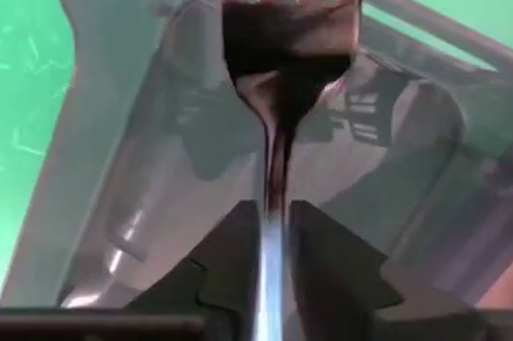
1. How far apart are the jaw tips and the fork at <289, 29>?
From the fingertips, the distance to the fork at <289, 29> comes to 4.6 centimetres.
